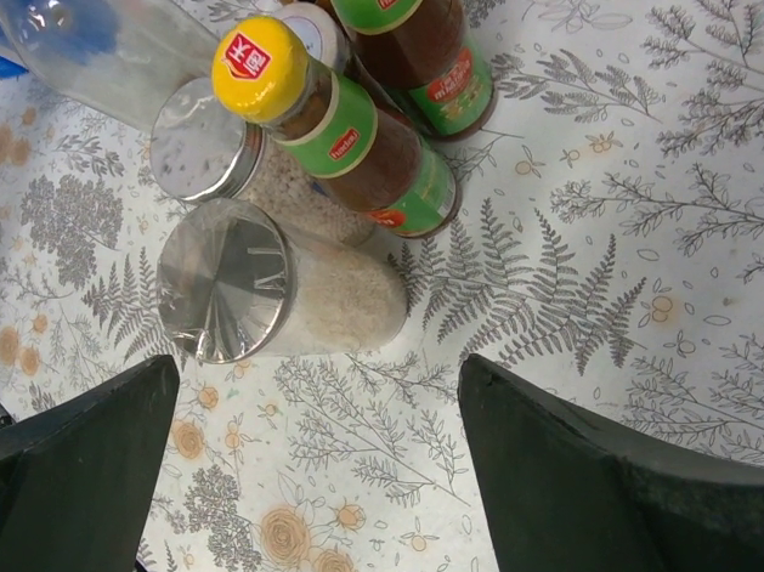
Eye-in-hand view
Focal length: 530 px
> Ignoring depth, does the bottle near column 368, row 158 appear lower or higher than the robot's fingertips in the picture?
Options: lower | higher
higher
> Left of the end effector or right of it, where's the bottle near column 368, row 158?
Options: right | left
right
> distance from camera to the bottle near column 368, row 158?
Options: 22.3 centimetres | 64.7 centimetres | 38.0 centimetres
22.3 centimetres
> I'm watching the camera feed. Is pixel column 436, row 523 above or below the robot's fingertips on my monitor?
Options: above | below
below
